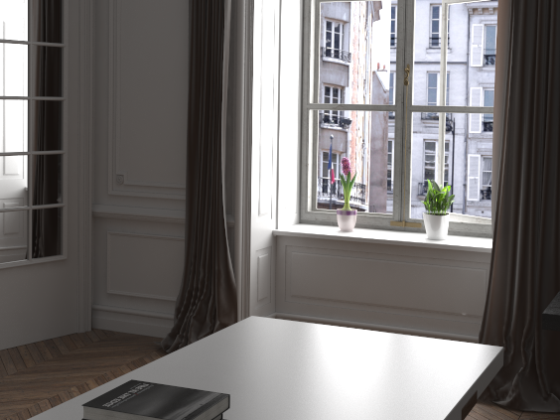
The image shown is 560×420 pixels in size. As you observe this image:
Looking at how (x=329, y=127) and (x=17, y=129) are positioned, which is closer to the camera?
(x=17, y=129)

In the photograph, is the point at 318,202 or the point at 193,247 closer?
the point at 193,247

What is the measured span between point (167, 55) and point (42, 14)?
30.9 inches

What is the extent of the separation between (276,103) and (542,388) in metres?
2.36

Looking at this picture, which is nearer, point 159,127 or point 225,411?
point 225,411

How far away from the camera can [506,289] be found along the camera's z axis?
4.60 m

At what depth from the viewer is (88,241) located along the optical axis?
5777mm

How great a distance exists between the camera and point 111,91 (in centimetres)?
571

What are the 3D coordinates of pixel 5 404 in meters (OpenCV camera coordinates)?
(-1.34, 0.95, 4.48)

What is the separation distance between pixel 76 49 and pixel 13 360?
1.93 metres

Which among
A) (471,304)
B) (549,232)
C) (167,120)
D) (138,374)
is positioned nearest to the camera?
(138,374)

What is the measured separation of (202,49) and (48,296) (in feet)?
5.97

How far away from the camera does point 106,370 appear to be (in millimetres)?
5021

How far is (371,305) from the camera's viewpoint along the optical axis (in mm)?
5462

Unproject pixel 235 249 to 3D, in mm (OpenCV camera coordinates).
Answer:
(-265, 237, 5375)

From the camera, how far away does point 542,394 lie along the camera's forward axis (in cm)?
445

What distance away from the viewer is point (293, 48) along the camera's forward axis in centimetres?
571

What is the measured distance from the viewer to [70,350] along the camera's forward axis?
543 cm

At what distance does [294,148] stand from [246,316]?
1160mm

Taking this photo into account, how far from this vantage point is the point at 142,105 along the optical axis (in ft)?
18.5

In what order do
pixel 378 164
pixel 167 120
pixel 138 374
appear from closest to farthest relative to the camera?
pixel 138 374 < pixel 167 120 < pixel 378 164

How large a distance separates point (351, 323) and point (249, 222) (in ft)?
2.95

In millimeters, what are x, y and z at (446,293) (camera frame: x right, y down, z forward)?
(994, 496, 5239)
